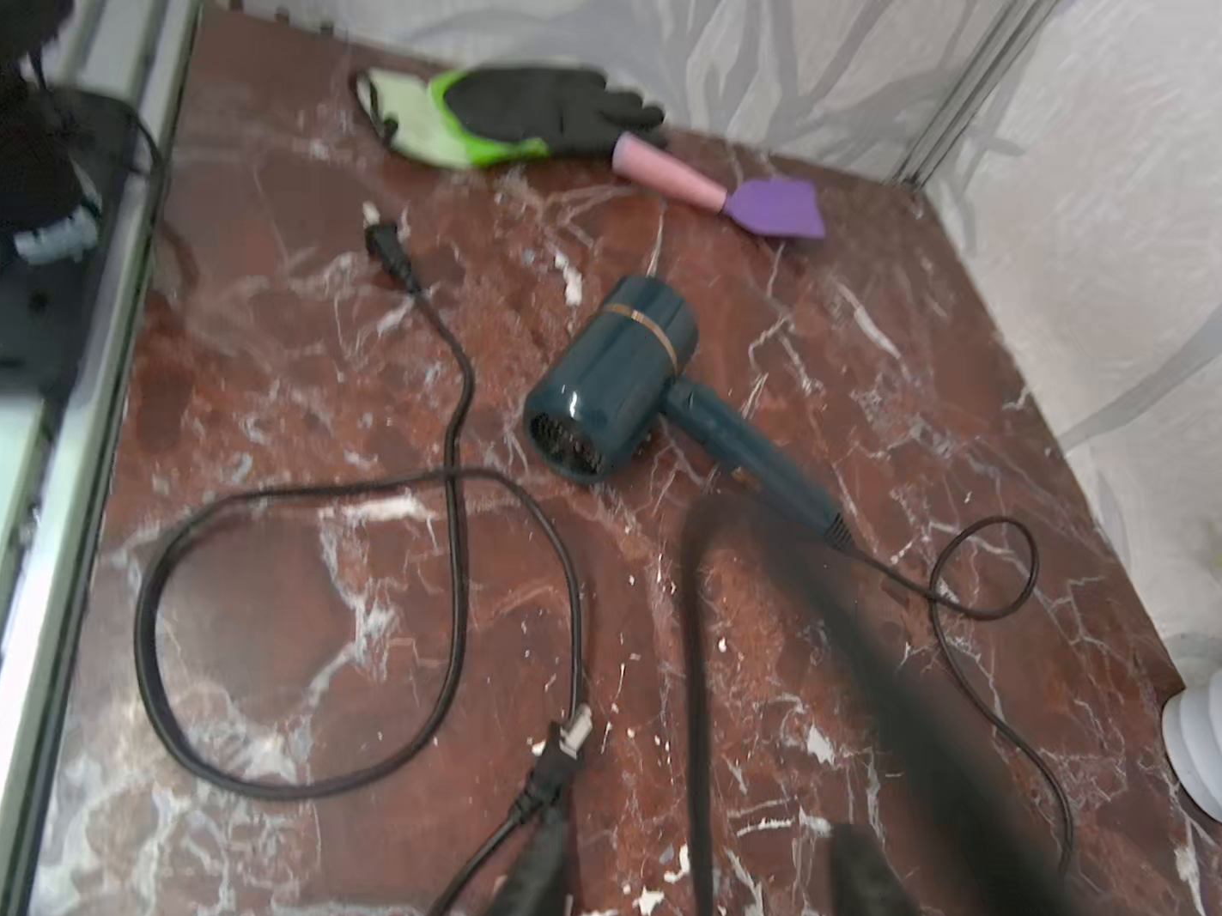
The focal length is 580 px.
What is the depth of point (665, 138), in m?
0.545
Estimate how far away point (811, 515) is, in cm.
37.7
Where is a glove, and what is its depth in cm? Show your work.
Position in the image: (482, 116)
Edges: (371, 119), (662, 112)
Size in pixels = √((662 - 371)² + (119 - 112)²) = 291 px
Actual size ≈ 23.6 cm
Depth = focal length · actual size / size in pixels = 580 · 23.6 / 291 = 47.0 cm
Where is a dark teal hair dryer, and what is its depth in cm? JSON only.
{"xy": [613, 384], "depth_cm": 32.2}
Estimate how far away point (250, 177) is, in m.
0.362
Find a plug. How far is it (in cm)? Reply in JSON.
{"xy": [384, 245], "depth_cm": 35.3}
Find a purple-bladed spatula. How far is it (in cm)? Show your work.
Position in the image: (768, 205)
Edges: (612, 163), (821, 218)
Size in pixels = √((821 - 612)² + (218 - 163)²) = 216 px
Actual size ≈ 19.8 cm
Depth = focal length · actual size / size in pixels = 580 · 19.8 / 216 = 53.2 cm
